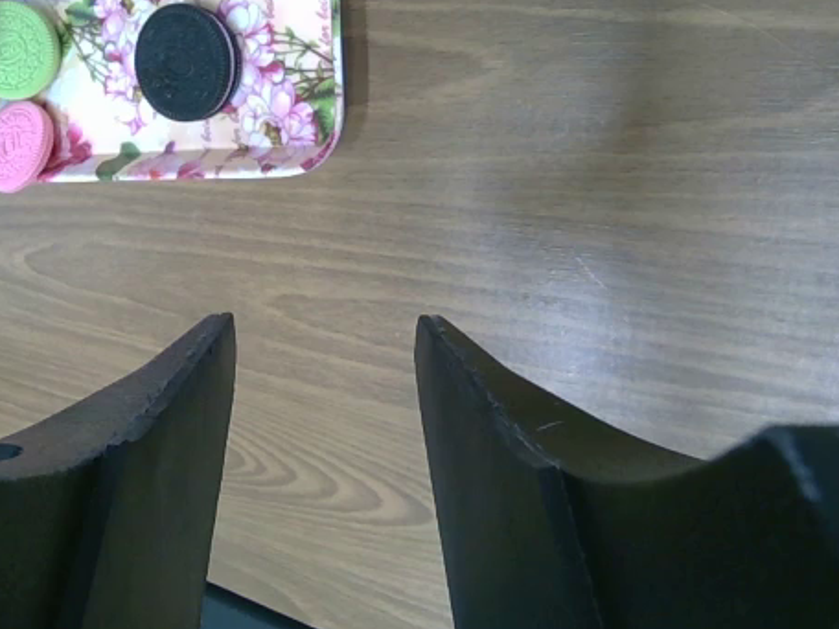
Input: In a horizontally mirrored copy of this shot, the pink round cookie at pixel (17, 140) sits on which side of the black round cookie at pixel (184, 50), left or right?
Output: right
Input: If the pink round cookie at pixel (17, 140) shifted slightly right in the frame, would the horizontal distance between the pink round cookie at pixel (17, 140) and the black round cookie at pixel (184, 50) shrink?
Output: yes
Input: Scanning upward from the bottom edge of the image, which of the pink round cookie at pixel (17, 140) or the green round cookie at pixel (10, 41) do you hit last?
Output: the green round cookie
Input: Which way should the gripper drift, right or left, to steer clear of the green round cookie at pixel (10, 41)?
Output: right
